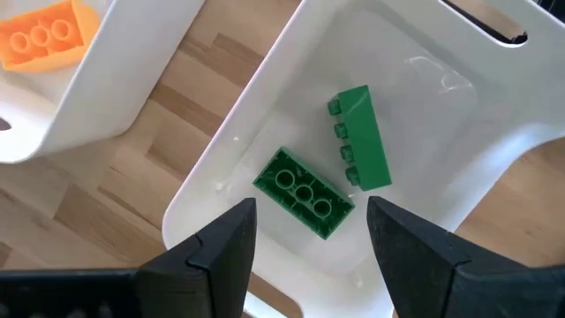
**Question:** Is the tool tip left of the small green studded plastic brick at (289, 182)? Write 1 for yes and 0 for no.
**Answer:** 0

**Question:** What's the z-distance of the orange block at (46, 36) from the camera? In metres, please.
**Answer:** 0.197

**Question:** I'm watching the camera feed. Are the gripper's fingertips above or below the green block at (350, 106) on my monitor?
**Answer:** below

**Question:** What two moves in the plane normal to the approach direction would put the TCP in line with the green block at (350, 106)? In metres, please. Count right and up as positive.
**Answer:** (0.029, 0.023)

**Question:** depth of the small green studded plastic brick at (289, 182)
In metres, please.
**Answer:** 0.205

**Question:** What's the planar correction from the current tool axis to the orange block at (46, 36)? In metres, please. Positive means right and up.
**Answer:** (-0.179, 0.066)

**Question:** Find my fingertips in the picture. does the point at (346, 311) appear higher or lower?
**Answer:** lower

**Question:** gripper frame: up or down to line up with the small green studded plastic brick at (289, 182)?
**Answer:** down

